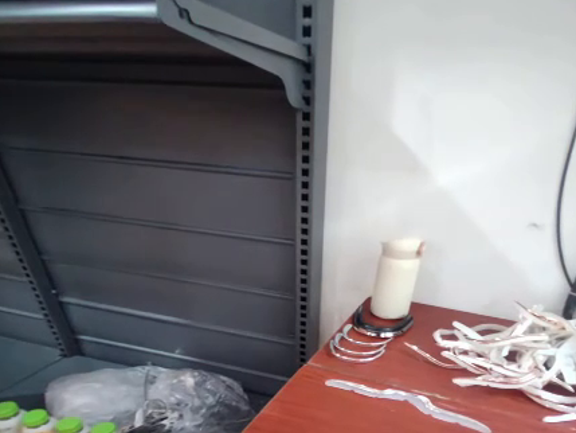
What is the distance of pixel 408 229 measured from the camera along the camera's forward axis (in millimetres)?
728

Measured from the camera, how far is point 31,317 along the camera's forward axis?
1.16 m

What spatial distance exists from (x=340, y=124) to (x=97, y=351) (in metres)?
1.03

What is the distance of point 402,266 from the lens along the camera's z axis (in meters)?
0.65

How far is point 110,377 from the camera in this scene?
96.0 centimetres

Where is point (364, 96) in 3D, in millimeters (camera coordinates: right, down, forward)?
(119, -225, 687)

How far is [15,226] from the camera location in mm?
1049

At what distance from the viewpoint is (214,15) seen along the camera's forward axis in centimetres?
44.7

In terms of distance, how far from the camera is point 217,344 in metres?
0.99

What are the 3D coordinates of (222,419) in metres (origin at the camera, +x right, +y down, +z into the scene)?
(-0.152, 0.601, 0.866)

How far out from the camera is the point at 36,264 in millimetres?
1088

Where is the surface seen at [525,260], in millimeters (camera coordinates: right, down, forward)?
(390, 92, 648)

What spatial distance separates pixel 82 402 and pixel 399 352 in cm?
72.5

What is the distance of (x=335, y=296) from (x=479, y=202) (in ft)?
1.17

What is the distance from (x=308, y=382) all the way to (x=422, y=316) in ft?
0.94

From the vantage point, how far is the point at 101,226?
3.244 feet
